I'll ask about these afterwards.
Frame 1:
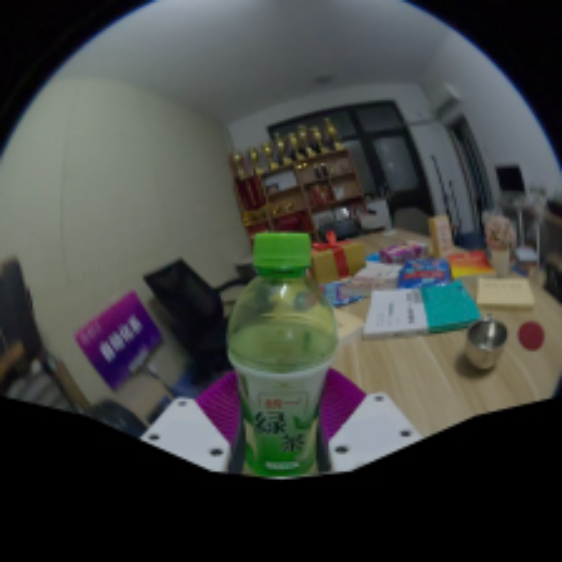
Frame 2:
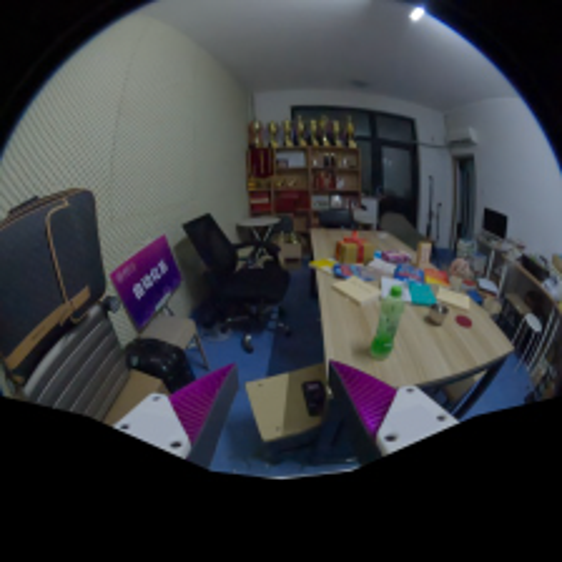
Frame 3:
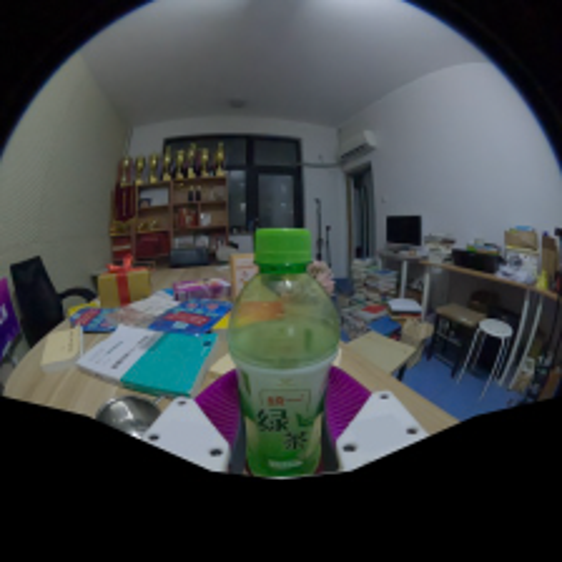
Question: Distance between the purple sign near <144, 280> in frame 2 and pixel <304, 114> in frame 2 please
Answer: Approximately 3442 mm.

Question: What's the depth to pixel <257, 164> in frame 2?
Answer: Approximately 3064 mm.

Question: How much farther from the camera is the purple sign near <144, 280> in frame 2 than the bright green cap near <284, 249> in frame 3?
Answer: 1097 mm.

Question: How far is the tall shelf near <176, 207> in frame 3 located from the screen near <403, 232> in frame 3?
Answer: Approximately 2920 mm.

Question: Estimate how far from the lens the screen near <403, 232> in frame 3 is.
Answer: Approximately 2219 mm.

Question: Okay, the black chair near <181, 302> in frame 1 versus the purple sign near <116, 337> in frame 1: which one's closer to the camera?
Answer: The purple sign.

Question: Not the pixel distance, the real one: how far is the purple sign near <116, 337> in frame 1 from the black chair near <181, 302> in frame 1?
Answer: Approximately 516 mm.

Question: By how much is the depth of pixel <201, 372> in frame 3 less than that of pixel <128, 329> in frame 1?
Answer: 839 mm.

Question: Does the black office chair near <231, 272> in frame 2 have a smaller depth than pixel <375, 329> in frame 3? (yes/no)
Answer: No.

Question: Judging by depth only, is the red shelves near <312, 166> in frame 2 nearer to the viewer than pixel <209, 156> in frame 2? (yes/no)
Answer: No.

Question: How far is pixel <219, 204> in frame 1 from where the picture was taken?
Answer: Approximately 2562 mm.

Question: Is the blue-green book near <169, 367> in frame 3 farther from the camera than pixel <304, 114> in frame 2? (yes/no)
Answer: No.

